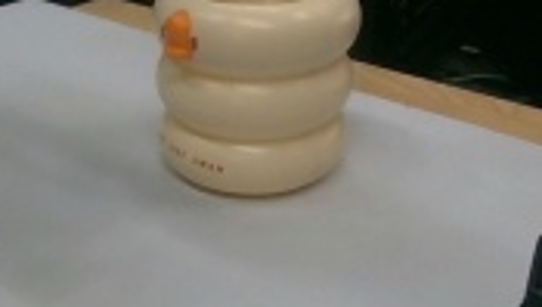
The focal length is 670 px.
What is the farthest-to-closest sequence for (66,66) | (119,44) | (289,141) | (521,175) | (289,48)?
(119,44) → (66,66) → (521,175) → (289,141) → (289,48)

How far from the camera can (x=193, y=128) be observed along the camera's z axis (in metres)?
0.346

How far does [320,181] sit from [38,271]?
0.160m

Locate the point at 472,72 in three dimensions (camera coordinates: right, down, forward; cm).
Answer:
(58.7, -23.0, 212.7)

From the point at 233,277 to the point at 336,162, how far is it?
0.102 metres

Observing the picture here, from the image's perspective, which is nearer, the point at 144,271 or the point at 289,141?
the point at 144,271

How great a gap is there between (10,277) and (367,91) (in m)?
0.322

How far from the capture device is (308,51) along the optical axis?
1.062 feet

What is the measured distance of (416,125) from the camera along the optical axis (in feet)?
1.444

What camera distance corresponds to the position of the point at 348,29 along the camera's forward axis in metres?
0.338

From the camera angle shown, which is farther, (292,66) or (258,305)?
(292,66)

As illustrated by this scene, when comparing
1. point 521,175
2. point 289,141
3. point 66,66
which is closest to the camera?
point 289,141

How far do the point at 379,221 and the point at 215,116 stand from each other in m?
0.097

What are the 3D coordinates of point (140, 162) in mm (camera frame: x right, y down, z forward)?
(-76, 5, 387)

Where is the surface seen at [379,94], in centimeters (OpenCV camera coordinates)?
(7.9, -4.2, 52.7)

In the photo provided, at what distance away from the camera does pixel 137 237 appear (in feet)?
1.055

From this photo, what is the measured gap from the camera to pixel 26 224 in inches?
12.89

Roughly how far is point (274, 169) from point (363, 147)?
85 mm

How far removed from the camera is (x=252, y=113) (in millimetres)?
329

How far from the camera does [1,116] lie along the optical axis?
1.418 feet

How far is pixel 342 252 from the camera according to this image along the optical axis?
32.0 centimetres

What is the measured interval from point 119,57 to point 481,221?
1.007 feet
